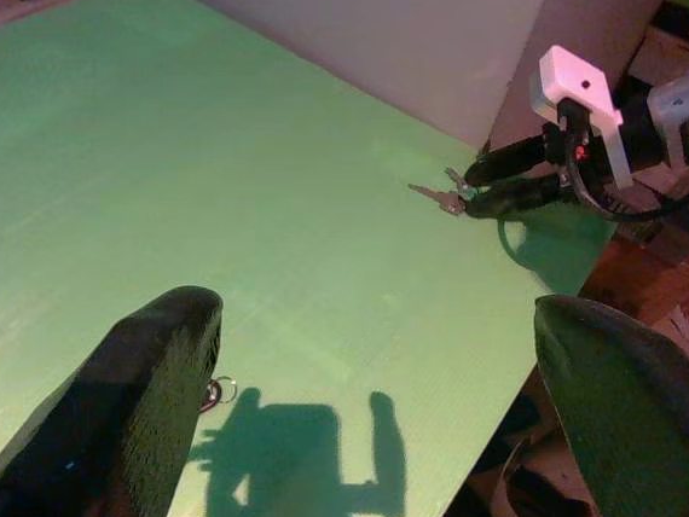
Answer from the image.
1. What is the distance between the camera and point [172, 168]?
38.3 cm.
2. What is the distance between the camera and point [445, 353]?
31.6 cm.
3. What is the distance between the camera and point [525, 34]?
34.6 cm.
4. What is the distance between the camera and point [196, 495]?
24.5 cm.
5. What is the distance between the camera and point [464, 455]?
27.7 cm.
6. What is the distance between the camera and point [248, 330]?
30.6 cm.
